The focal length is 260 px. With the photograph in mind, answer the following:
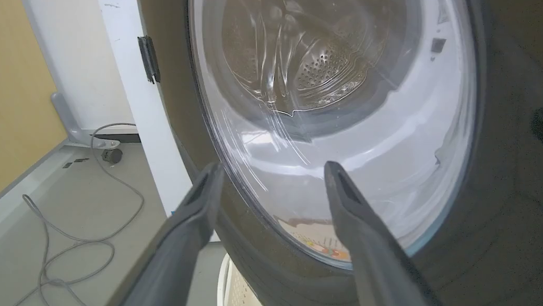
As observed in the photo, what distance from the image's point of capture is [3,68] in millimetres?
723

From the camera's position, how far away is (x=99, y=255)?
65.1 centimetres

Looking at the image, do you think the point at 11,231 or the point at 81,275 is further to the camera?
the point at 11,231

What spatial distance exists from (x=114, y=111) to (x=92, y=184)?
11.77 inches

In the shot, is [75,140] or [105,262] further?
[75,140]

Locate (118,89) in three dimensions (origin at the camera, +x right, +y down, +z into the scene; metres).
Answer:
(-0.566, -0.236, 0.951)

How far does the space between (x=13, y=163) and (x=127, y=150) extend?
1.137ft

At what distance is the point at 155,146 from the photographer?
18.57 inches

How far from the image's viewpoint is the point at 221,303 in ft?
1.251

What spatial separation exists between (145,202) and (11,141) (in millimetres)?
444

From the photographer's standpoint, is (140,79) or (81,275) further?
(81,275)

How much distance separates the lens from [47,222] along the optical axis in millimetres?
746

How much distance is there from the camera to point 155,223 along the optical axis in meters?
0.729

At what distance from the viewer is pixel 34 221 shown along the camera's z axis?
747 millimetres

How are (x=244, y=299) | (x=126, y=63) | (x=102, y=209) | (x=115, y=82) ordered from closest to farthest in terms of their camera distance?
(x=126, y=63)
(x=244, y=299)
(x=102, y=209)
(x=115, y=82)

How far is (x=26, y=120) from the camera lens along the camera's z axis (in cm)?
80.6

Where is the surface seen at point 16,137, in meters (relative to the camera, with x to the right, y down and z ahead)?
(-0.788, -0.047, 0.774)

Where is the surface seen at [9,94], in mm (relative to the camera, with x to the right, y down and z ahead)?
(-786, -174, 747)

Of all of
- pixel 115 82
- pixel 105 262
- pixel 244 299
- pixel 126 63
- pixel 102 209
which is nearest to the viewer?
pixel 126 63

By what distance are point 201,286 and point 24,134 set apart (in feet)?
2.493

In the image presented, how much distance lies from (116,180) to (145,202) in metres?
0.183

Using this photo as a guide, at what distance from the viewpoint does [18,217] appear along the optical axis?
764 mm

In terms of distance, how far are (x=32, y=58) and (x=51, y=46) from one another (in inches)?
2.99
